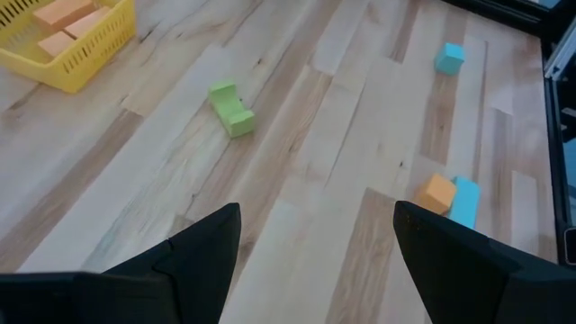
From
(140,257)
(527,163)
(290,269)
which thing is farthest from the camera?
(527,163)

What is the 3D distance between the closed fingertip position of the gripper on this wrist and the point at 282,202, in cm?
20.5

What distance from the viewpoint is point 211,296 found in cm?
7.8

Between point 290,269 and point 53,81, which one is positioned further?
point 53,81

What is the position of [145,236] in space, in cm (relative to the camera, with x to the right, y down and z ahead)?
(-13.8, 6.8, 27.6)

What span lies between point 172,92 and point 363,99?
9.79 inches

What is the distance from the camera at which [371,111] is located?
0.391m

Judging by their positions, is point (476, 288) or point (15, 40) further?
point (15, 40)

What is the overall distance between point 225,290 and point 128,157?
272 millimetres

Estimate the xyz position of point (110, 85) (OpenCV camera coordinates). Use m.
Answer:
(-0.219, -0.097, 0.350)

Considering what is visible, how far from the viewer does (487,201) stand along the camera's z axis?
1.153ft

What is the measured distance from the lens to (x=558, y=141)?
415mm

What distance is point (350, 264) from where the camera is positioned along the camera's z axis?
0.959 feet

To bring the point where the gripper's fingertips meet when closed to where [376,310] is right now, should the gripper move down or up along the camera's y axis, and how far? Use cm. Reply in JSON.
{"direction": "down", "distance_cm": 11.9}

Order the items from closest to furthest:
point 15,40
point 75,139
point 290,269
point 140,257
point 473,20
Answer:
point 140,257, point 290,269, point 75,139, point 15,40, point 473,20

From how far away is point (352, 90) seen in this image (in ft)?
1.327

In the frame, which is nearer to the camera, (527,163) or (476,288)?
(476,288)

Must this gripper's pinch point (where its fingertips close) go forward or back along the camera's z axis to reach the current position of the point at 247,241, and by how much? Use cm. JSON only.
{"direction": "forward", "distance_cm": 17.8}

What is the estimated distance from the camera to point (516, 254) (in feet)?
0.214

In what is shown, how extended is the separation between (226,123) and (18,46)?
270 millimetres

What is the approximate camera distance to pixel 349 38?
456 mm

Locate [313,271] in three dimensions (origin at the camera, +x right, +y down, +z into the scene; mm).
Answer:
(22, 104, 284)

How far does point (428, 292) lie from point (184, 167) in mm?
280

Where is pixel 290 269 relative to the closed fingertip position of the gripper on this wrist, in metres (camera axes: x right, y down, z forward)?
(-0.011, 0.082, 0.171)

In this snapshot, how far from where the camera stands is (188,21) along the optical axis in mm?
422

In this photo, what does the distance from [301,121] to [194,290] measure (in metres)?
0.313

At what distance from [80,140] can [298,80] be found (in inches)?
10.54
